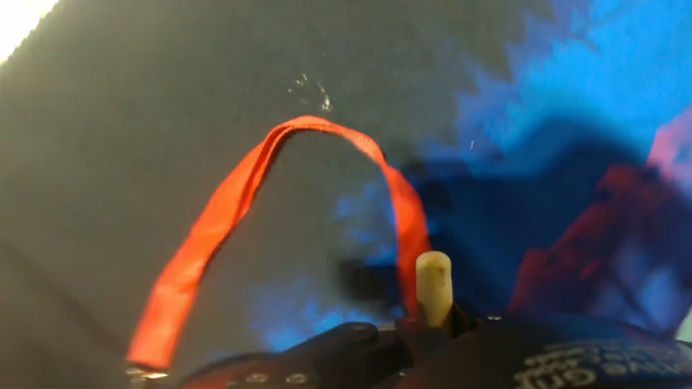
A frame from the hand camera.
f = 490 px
<question>I want to know how far point [650, 124] is from point [486, 268].
Options: 2.3in | 3.7in | 1.5in | 5.7in</question>
<answer>5.7in</answer>
<question>Checking: how far is point [640, 304] from my camera right now?
Options: 13.7in | 3.2in | 6.7in</question>
<answer>13.7in</answer>
<question>Please report the distance between the lens and point [486, 268].
Options: 13.5in | 7.3in</question>
<answer>13.5in</answer>
